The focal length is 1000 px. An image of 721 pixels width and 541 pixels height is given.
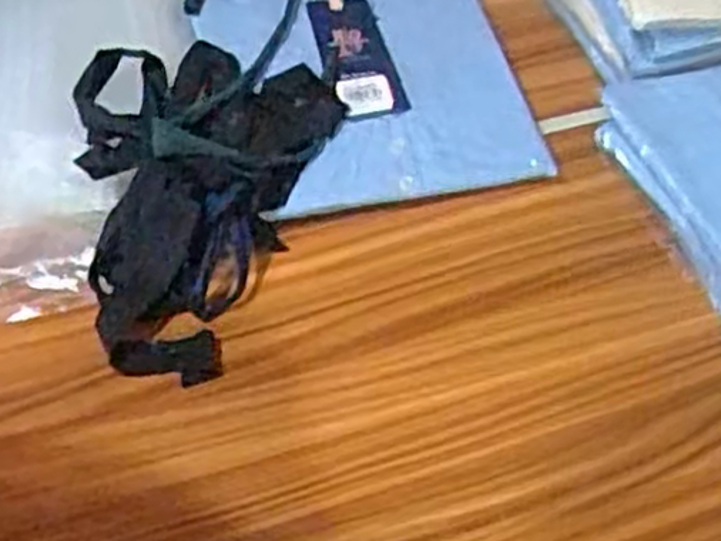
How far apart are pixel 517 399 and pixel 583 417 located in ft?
0.12

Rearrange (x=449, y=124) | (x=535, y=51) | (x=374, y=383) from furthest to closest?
(x=535, y=51) → (x=449, y=124) → (x=374, y=383)

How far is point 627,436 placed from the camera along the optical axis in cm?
54.9

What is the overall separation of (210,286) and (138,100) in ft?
0.47

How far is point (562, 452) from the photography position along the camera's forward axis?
54.4cm

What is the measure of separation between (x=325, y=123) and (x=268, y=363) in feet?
0.57

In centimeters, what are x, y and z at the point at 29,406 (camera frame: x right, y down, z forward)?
(-18.3, 7.5, 55.7)

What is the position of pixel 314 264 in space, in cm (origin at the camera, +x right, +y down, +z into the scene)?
(-2.9, -0.4, 61.9)

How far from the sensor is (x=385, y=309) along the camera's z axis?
0.60 m

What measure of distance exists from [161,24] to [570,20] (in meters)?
0.30

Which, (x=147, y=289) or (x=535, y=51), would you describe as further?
(x=535, y=51)

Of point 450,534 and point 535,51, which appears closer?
point 450,534

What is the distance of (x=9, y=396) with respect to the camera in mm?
561

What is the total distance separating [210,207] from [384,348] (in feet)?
0.44

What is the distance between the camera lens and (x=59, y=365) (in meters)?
0.57

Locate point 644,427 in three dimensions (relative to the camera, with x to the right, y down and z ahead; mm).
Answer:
(158, 88, 552)

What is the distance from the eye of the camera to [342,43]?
0.70 m

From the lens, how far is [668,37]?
0.64 m

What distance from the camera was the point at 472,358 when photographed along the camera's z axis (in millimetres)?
582

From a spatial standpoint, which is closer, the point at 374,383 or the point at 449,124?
the point at 374,383

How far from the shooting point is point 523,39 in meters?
0.75

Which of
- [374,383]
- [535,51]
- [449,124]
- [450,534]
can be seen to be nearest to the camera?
[450,534]

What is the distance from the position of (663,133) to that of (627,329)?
0.14m
